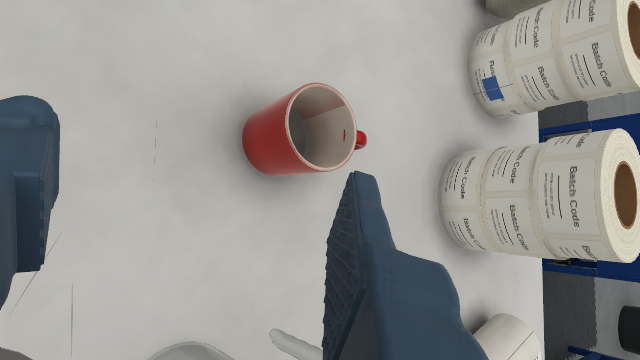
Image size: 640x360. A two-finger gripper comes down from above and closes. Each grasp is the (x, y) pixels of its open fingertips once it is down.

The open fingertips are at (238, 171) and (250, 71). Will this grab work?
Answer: No

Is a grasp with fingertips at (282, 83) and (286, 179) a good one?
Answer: Yes

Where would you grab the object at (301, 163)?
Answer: [[290, 86], [317, 178]]

